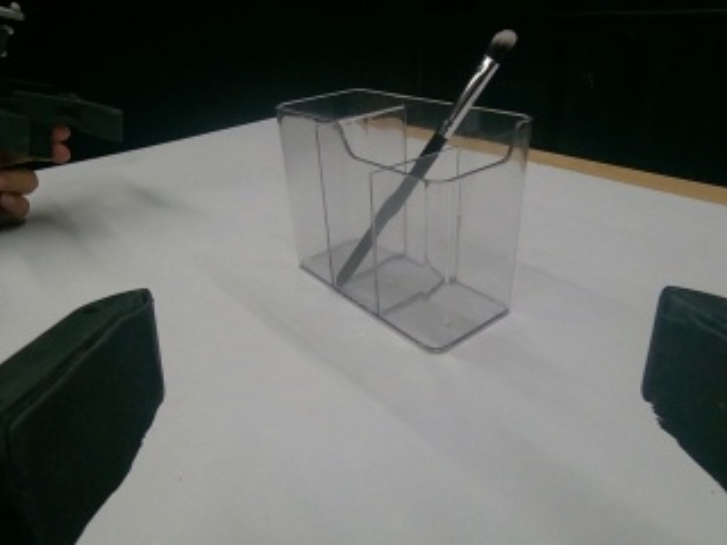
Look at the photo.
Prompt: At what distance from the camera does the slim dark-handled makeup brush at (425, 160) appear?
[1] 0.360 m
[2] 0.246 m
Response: [2]

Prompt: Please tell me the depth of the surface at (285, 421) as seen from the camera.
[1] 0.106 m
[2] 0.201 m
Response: [2]

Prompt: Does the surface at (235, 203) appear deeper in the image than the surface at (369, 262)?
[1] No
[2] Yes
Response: [2]

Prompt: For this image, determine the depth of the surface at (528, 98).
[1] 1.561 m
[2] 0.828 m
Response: [1]

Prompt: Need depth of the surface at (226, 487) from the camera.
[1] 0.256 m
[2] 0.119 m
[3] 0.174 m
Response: [3]

